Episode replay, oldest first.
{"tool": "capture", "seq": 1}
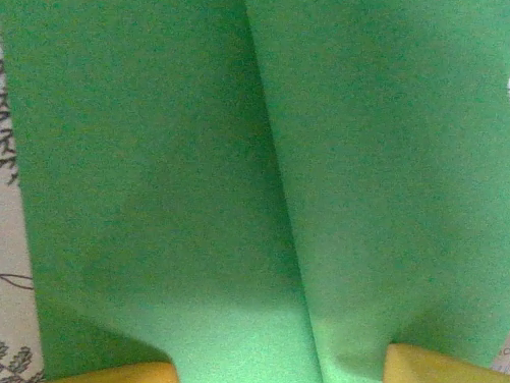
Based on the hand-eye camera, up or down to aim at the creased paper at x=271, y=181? up
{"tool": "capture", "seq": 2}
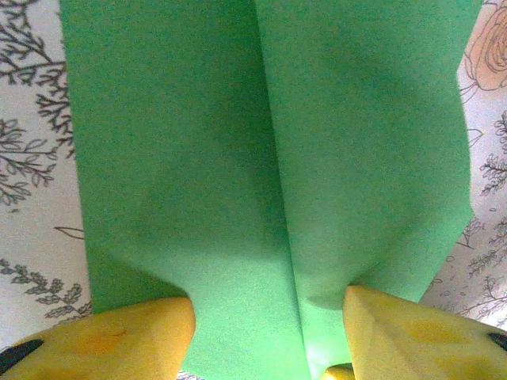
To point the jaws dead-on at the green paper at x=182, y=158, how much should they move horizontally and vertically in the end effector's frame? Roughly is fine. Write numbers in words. left: two centimetres, up: five centimetres
